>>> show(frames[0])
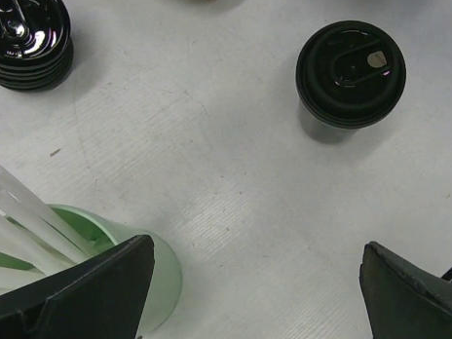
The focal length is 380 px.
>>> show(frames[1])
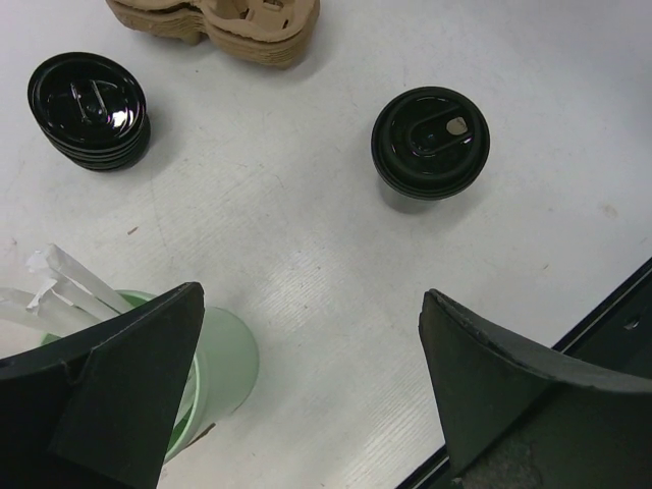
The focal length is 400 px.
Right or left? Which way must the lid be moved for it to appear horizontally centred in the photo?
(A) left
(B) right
A

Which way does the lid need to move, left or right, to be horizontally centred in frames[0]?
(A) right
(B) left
B

